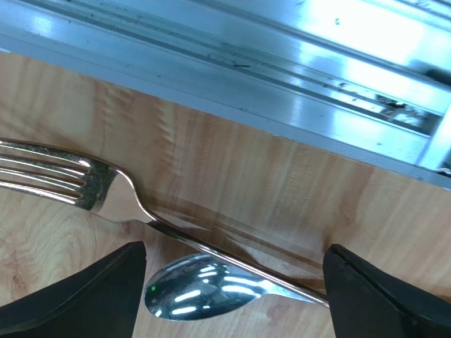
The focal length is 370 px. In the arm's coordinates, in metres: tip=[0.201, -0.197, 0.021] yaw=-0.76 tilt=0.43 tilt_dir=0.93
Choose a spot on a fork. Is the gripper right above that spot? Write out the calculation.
Fork: pixel (90, 183)
Going straight down, the gripper lands at: (232, 244)
Offset right in the image ≈ -0.054 m
Offset up in the image ≈ 0.027 m
Image right, in the arm's axes = (cos(yaw), sin(yaw)) = (cos(-0.76), sin(-0.76)) = (0.725, -0.689)
Image up, in the arm's axes = (-sin(yaw), cos(yaw)) = (0.689, 0.725)
Move = offset right * image right + offset up * image up = -0.054 * (0.725, -0.689) + 0.027 * (0.689, 0.725) = (-0.021, 0.057) m
Target = tip + move = (0.201, -0.197) + (-0.021, 0.057) = (0.180, -0.140) m
Length of the move = sqrt((-0.021)^2 + 0.057^2) = 0.061 m
Lined up (within 0.02 m)? 0.061 >= 0.02, so no
